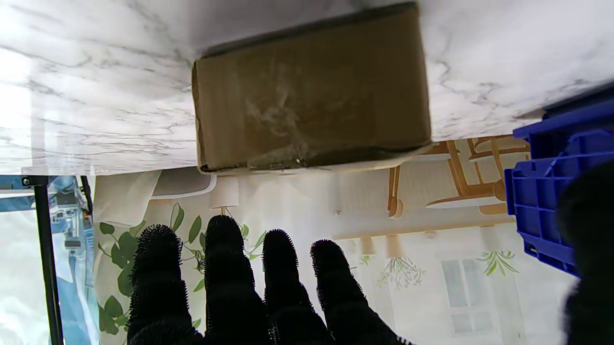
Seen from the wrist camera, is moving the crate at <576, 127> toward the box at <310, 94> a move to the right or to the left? left
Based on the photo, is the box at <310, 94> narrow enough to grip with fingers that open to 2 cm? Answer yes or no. no
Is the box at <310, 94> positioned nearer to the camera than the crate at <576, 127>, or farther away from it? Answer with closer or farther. closer
